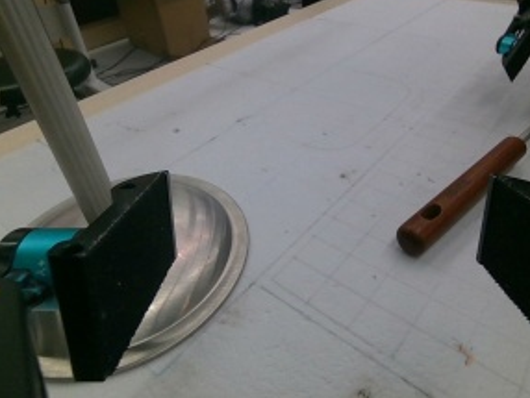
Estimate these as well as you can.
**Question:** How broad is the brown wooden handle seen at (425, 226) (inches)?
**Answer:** Probably around 0.7 in.

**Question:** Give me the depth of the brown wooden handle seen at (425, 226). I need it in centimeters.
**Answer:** Looks like 21.9 cm.

